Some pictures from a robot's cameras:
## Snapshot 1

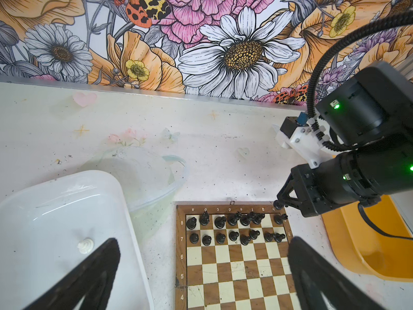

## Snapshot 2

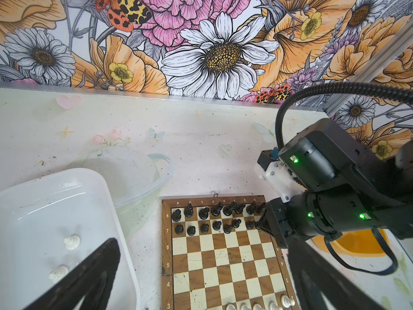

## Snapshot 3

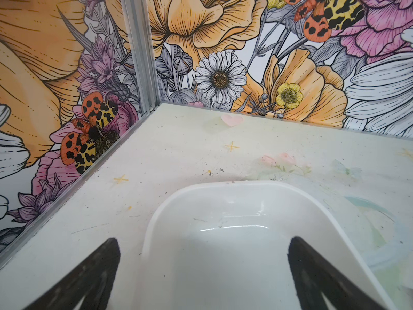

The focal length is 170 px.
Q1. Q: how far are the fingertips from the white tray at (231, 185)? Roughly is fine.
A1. 9 centimeters

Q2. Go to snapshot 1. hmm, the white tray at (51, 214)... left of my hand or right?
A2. Left

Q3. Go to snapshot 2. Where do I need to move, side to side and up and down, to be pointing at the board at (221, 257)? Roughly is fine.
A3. 3 centimeters right, 22 centimeters down

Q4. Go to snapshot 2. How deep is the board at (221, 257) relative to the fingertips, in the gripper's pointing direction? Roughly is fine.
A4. 14 centimeters

